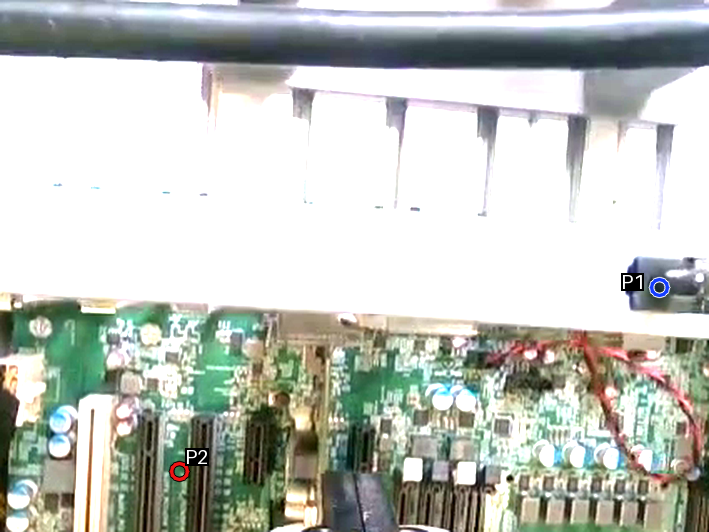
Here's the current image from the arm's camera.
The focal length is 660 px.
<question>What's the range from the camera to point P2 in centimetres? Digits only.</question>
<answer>24.6</answer>
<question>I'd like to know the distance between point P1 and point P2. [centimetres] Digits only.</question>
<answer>19.5</answer>
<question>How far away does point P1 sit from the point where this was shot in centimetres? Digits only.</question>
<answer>11.0</answer>
